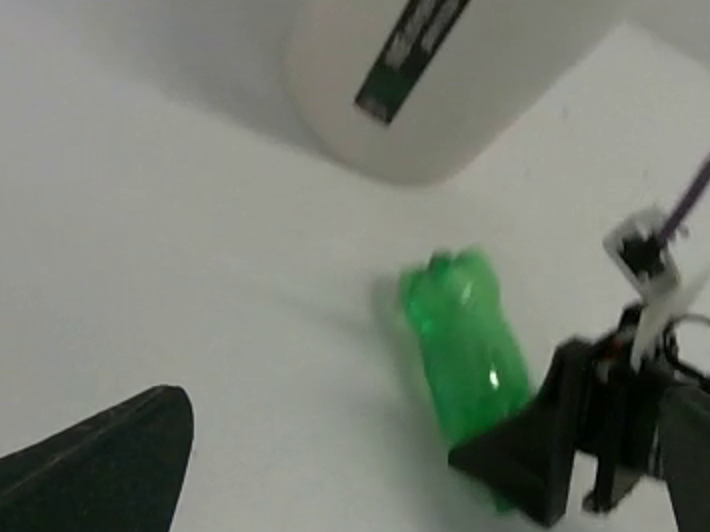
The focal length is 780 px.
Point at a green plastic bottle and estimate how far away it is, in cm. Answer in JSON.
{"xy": [451, 297], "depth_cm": 47.0}
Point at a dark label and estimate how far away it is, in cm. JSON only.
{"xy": [437, 5], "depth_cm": 39.0}
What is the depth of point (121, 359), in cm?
41.1
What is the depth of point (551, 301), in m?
0.564
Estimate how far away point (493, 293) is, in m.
0.481
